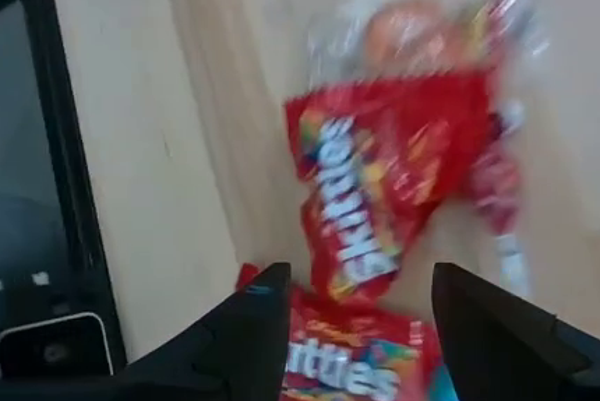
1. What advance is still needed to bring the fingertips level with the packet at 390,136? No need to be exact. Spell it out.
forty-two millimetres
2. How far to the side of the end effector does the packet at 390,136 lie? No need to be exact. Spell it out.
eight millimetres to the right
